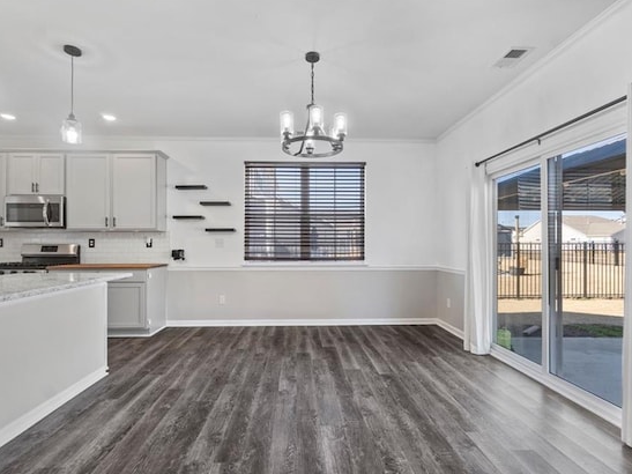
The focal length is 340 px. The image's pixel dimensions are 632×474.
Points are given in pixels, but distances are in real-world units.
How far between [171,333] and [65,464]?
279 cm

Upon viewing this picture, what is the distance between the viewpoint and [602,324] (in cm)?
264

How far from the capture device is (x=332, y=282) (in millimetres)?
5093

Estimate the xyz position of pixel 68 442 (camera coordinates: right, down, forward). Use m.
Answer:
(-1.50, 1.25, 2.05)

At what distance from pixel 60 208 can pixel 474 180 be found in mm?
5206

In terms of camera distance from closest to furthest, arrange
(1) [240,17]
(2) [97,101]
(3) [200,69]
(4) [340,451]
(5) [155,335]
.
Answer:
1. (4) [340,451]
2. (1) [240,17]
3. (3) [200,69]
4. (2) [97,101]
5. (5) [155,335]

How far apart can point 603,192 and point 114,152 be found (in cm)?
527

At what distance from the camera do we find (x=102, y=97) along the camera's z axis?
11.8 ft

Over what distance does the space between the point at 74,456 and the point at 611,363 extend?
3.61 meters

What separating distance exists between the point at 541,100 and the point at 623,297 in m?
1.71

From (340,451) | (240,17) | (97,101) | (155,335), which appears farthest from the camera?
(155,335)

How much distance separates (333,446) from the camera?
2030 mm

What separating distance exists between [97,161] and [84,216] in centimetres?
77

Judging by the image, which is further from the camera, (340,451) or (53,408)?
(53,408)

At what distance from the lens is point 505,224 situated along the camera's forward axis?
12.2 feet

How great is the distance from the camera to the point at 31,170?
14.8ft

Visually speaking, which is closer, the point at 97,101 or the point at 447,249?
the point at 97,101

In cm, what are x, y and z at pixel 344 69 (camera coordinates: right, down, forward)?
(25, -149, 309)

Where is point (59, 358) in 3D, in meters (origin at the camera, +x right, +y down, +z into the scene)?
(-1.93, 0.92, 2.53)

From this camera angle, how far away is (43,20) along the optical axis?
2368 mm

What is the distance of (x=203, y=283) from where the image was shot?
196 inches

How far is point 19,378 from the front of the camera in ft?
7.08

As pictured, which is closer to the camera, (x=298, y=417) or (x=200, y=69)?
(x=298, y=417)
